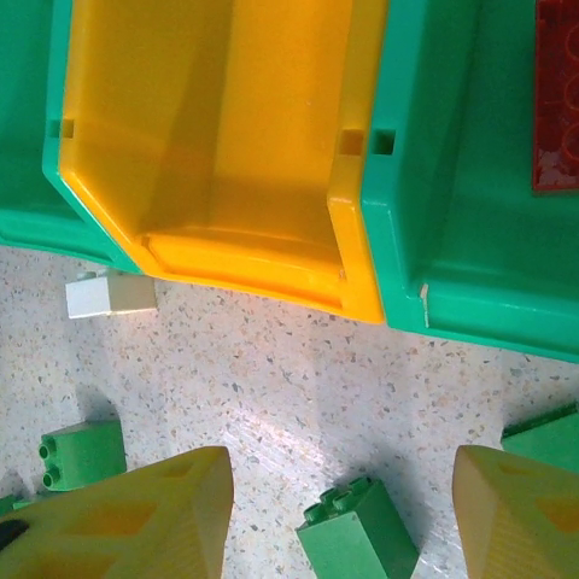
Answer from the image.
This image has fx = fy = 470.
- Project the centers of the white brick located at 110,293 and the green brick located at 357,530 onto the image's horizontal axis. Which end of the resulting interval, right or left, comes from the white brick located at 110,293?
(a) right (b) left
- b
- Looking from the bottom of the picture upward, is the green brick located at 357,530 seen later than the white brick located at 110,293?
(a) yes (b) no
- b
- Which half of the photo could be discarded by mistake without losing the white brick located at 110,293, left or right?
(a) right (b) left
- a
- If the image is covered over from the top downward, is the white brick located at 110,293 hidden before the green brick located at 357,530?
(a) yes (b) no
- a
